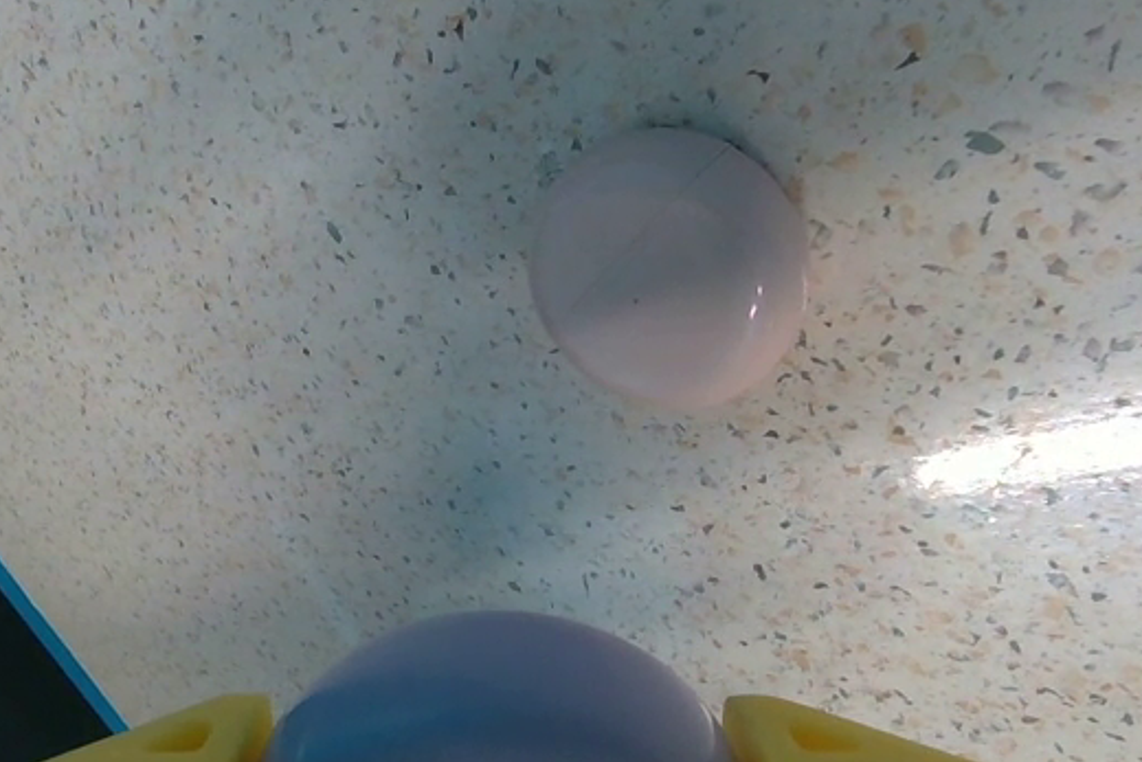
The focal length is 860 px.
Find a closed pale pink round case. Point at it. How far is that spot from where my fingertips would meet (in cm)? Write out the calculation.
Where the fingertips would meet: pixel (501, 743), depth ≈ 9.3 cm
Closed pale pink round case: pixel (668, 266), depth ≈ 13.8 cm
Forward = object depth − fingertip depth = 13.8 − 9.3 = 4.5 cm
Right of the fingertips ≈ 2.8 cm
Down from the fingertips ≈ -6.0 cm
Straight-line distance = √(forward² + right² + down²) = √(4.5² + 2.8² + (-6.0)²) = 8.0 cm
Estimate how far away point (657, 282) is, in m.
0.140
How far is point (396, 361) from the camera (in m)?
0.217
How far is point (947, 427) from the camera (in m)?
0.147
